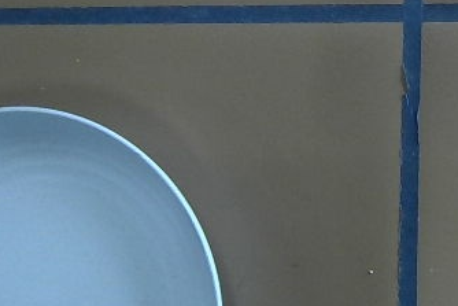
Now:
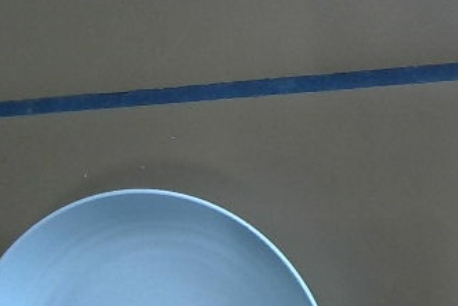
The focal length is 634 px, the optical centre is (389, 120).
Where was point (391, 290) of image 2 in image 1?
[290, 233]
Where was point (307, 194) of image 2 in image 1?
[212, 128]
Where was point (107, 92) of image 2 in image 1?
[12, 7]
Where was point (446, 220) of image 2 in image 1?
[352, 165]
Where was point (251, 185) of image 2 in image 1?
[155, 116]
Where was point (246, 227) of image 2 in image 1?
[141, 155]
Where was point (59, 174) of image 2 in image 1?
out of view
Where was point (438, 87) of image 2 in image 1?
[355, 27]
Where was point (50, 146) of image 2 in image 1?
out of view
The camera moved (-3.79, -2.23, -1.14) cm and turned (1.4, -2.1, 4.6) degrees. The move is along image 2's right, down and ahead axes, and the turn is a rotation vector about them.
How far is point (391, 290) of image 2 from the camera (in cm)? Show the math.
In image 1: (290, 233)
Lens distortion: small
With the camera's turn undone = (290, 233) rotated by (-1.4, 2.1, -4.6) degrees = (323, 255)
Parallax in x = 323 - 391 = -68 px
Pixels from centre = 323 - 389 = -66 px
Depth = (focal length × move right - pixels from centre × move ahead) / parallax = (634 × (-3.79) - (-66) × (-1.14)) / (-68) = (-2402.86 - 75.24) / (-68) = -2478.1 / (-68) = 36.4 cm
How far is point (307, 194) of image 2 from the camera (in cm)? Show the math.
In image 1: (212, 128)
Lens distortion: small
With the camera's turn undone = (212, 128) rotated by (-1.4, 2.1, -4.6) degrees = (238, 156)
Parallax in x = 238 - 307 = -69 px
Pixels from centre = 238 - 389 = -151 px
Depth = (focal length × move right - pixels from centre × move ahead) / parallax = (634 × (-3.79) - (-151) × (-1.14)) / (-69) = (-2402.86 - 172.14) / (-69) = -2575 / (-69) = 37.3 cm
